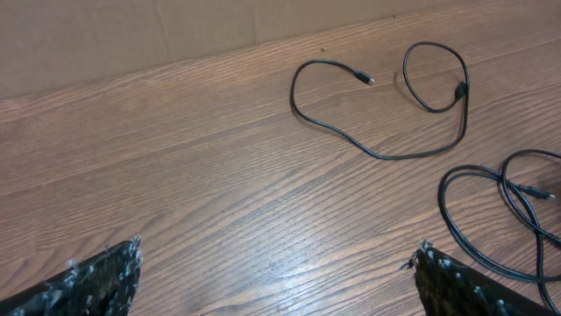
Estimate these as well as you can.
**Question:** Estimate the camera's range to the surface at x=414, y=24. Give it in centimetres. Use a full sentence.
**Answer:** Looking through the camera, the surface at x=414, y=24 is about 57.6cm away.

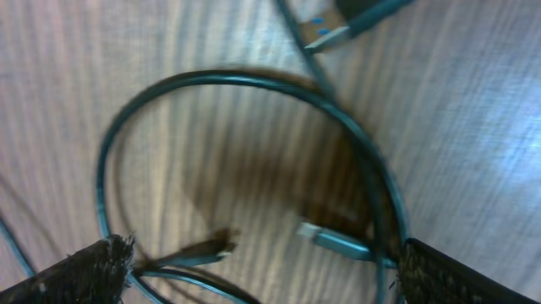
**Question:** Estimate the camera's range to the surface at x=396, y=121. Give it in centimetres. Use a full sentence.
**Answer:** Looking through the camera, the surface at x=396, y=121 is about 10.3cm away.

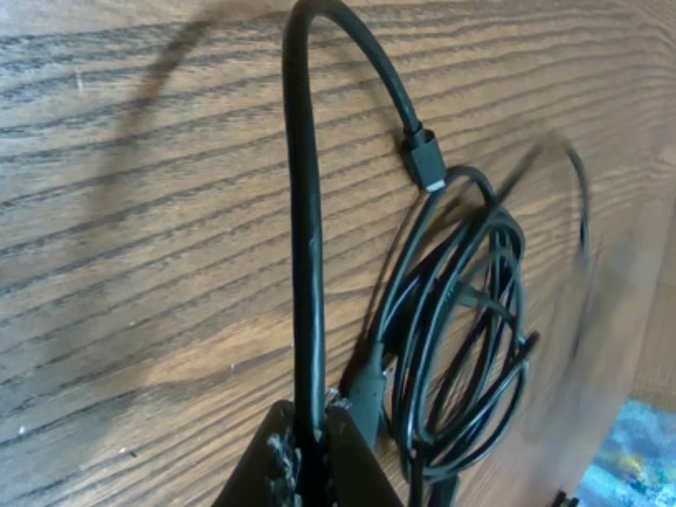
**Question:** Estimate the camera's range to the surface at x=38, y=491. Give it in centimetres. Use a full sentence.
**Answer:** Looking through the camera, the surface at x=38, y=491 is about 11.0cm away.

